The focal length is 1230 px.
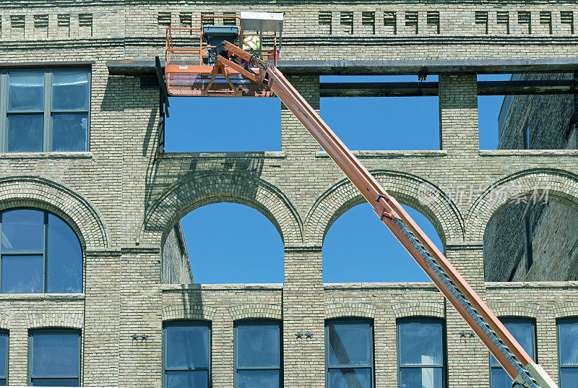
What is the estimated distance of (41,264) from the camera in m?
30.8

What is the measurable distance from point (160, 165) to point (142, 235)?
187 centimetres

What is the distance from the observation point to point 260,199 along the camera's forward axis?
102 feet

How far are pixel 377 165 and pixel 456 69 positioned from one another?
3227 mm

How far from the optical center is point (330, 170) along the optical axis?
102 ft

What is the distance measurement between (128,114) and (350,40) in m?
6.07

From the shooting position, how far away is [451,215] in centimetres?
3098

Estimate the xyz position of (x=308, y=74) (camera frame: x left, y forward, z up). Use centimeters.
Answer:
(-51, 3173, 309)

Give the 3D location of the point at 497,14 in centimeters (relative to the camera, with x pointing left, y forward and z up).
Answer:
(-546, 3228, 471)

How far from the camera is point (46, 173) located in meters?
31.2

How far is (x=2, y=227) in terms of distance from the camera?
31.2 meters

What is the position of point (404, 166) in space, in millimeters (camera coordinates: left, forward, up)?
(-2936, 31219, 695)

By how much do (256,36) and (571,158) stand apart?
8.57 m

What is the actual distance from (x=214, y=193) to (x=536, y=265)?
41.4 feet

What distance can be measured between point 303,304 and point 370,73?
6.28 metres

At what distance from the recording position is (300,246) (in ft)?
101

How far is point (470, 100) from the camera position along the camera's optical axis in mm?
31750

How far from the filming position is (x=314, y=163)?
31.3 m
